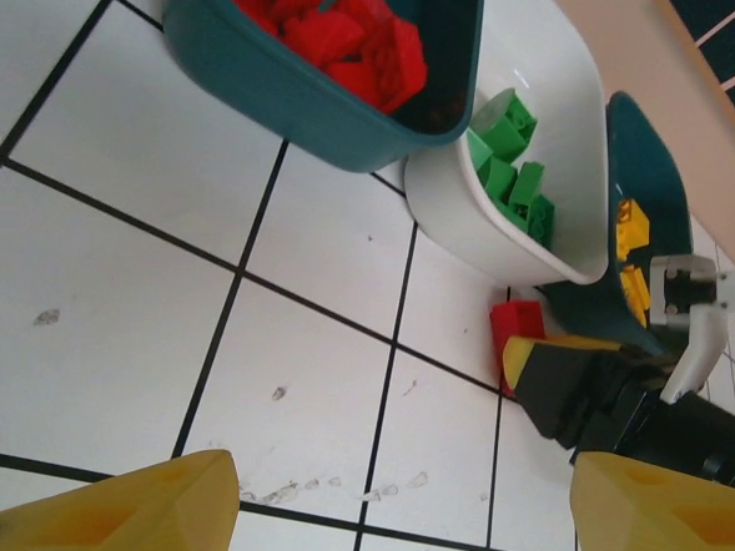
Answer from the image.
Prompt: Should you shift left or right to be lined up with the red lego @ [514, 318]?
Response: That's right.

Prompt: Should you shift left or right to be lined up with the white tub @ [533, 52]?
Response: That's right.

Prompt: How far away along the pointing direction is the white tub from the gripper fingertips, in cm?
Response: About 41.1 cm along the axis.

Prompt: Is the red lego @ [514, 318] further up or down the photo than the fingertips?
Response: The red lego @ [514, 318] is further up in the photo.

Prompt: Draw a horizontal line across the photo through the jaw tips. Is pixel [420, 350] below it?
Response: No.

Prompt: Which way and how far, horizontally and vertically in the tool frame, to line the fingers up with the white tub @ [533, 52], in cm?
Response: Move the gripper 11.6 cm to the right and 7.2 cm up.

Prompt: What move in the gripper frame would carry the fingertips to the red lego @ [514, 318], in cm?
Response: Measured from the fingertips in the end effector's frame, the red lego @ [514, 318] lies 7.7 cm to the right, 9.0 cm down and 22.5 cm forward.

